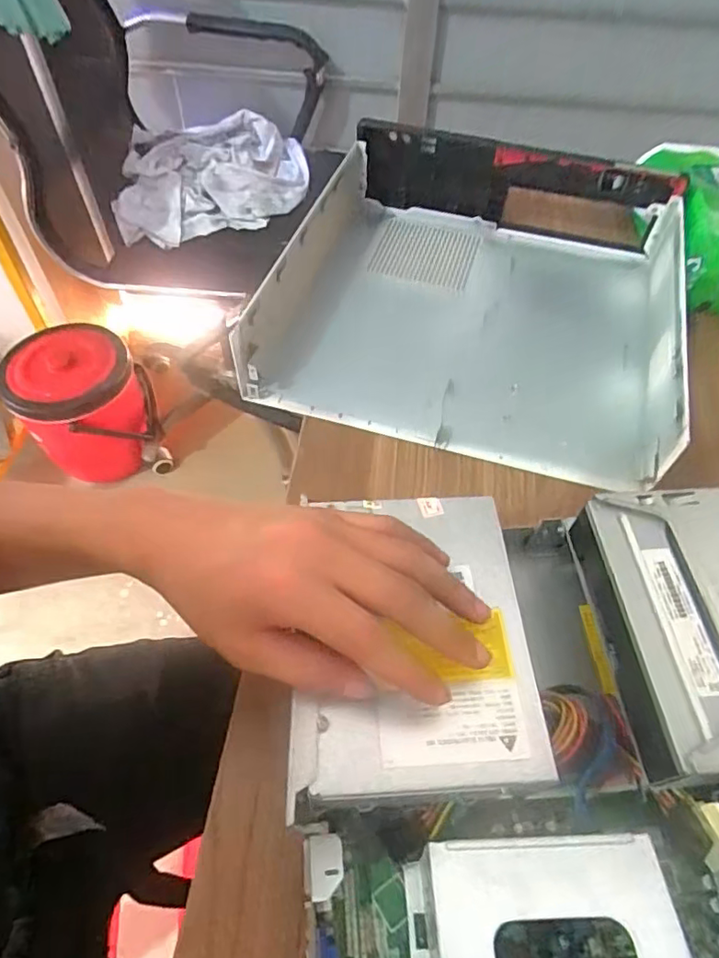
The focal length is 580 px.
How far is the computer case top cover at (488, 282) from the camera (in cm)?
54.6
